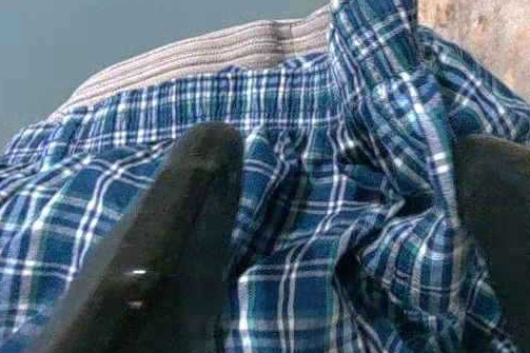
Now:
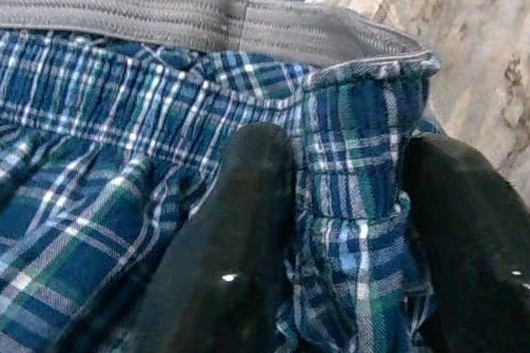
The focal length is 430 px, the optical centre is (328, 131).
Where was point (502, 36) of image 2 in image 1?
[521, 13]
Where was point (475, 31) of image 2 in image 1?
[493, 18]
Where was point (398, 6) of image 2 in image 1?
hidden
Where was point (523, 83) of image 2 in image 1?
out of view
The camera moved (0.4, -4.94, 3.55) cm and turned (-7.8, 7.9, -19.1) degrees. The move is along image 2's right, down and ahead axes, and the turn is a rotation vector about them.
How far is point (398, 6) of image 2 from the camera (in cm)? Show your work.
Same point in image 1: hidden, so can't triangulate
Depth by eye ≈ 90.0 cm
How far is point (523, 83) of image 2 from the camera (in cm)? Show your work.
Same point in image 1: out of view, so can't triangulate
Depth by eye ≈ 91.5 cm
